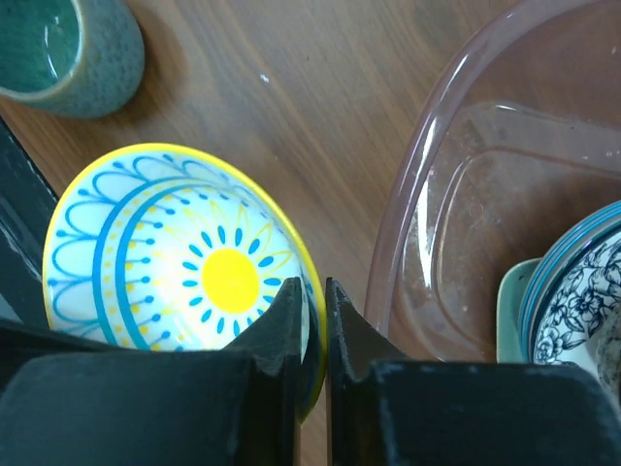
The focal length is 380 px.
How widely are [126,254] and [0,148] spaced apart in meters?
0.288

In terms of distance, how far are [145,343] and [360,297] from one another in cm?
22.3

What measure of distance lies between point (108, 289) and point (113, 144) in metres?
0.225

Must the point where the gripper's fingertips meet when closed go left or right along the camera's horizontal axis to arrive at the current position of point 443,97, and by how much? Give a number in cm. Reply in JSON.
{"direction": "right", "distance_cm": 5.7}

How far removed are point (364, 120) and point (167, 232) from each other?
20.9 cm

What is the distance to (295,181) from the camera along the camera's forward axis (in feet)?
1.120

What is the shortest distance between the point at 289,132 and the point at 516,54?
0.195 m

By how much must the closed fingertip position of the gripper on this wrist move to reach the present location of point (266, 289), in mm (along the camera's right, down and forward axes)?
(-23, 5, 27)

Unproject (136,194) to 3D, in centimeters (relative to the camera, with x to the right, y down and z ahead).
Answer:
(-7.7, -1.9, 16.0)

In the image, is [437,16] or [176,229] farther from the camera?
[437,16]

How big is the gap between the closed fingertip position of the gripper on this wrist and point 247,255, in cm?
4.3

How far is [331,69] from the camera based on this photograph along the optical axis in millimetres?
317

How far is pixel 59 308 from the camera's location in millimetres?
156

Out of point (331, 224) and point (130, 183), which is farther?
point (331, 224)

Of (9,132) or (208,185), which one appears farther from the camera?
(9,132)

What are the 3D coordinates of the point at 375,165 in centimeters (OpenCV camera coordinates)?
(4.9, -6.4, 33.3)

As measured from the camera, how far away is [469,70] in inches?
6.51

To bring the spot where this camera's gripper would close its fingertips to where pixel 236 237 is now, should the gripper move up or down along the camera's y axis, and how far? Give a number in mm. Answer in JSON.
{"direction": "up", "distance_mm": 19}

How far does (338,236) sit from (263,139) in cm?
10.9

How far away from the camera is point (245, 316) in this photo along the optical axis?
0.594ft

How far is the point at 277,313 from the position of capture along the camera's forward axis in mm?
103

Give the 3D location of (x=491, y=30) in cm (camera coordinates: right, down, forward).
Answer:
(7.5, -9.0, 16.3)

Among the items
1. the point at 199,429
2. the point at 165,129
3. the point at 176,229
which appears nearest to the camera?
the point at 199,429

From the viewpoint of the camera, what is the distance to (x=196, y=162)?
13.1 cm

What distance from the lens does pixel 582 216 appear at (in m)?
0.331

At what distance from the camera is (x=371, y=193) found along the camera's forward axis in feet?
1.114

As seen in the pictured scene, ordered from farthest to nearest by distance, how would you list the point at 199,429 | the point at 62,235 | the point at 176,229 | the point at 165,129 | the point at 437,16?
the point at 165,129 → the point at 437,16 → the point at 176,229 → the point at 62,235 → the point at 199,429
